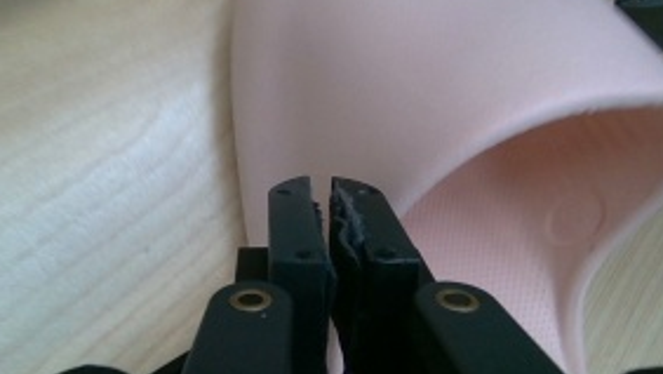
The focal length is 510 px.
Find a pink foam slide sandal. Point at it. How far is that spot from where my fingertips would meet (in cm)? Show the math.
Where the fingertips would meet: pixel (316, 223), depth ≈ 11.2 cm
Pink foam slide sandal: pixel (447, 78), depth ≈ 11.2 cm
Ahead = object depth - fingertip depth = 11.2 - 11.2 = 0.0 cm
Right of the fingertips ≈ 2.9 cm
Down from the fingertips ≈ -3.2 cm
Distance = √(ahead² + right² + down²) = √(0.0² + 2.9² + (-3.2)²) = 4.3 cm
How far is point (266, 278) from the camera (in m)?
0.080
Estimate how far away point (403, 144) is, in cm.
9.9
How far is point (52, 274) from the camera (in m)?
0.130
